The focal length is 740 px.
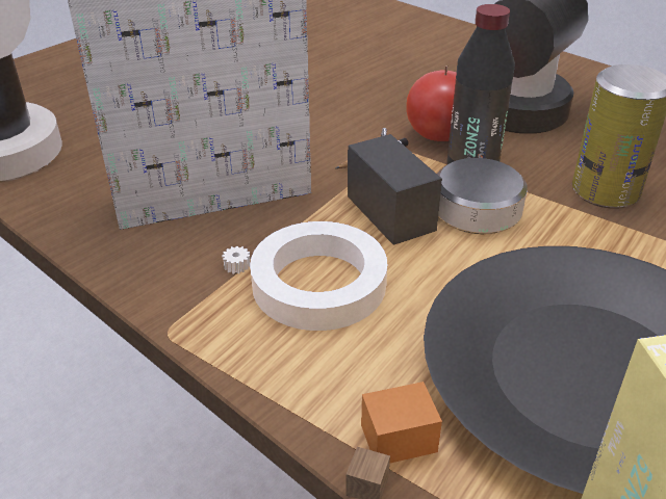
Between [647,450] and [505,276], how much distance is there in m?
0.289

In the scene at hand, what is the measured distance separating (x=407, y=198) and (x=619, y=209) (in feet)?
0.732

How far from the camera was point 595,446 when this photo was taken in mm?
491

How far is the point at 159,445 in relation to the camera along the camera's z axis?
131.5cm

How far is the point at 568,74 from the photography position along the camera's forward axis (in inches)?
37.33

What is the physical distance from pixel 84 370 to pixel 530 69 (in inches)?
41.69

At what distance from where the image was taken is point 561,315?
1.936 ft

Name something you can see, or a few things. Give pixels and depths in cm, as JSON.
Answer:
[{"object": "bottle", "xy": [482, 88], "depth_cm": 69.2}, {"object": "box", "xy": [393, 188], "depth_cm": 63.5}, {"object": "can", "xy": [620, 135], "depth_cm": 66.3}, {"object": "gear", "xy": [236, 260], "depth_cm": 63.4}]

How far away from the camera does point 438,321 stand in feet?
1.841

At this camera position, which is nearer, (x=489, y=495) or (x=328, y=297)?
(x=489, y=495)

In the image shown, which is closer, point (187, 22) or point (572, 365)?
point (572, 365)

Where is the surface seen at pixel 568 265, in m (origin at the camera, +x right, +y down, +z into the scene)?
(0.197, 0.013, 0.619)

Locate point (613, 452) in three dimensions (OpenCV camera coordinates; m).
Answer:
(0.137, 0.099, 0.361)

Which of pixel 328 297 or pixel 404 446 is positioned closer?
pixel 404 446

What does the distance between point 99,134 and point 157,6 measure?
0.121 m

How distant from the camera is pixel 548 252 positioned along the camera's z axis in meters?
0.625

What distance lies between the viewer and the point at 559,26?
756 millimetres

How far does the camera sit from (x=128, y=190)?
66.8 cm
